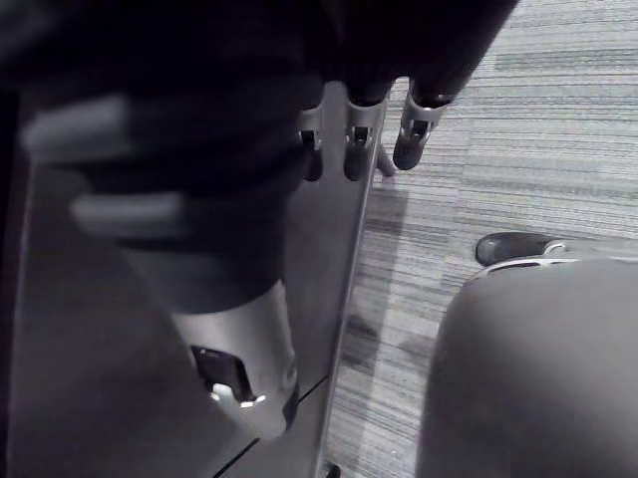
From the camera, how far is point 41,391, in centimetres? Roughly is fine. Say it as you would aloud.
Ten centimetres.
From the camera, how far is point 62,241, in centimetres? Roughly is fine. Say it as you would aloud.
Ten centimetres.
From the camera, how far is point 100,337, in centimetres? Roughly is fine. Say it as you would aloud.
Eleven centimetres.
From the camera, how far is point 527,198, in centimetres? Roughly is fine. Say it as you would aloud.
Fifty-five centimetres.
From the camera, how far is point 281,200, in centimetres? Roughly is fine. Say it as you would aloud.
Six centimetres.
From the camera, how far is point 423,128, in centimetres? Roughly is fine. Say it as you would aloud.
Thirteen centimetres.
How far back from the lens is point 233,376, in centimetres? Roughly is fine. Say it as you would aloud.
Seven centimetres.
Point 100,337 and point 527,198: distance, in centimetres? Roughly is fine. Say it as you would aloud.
Sixty-six centimetres.
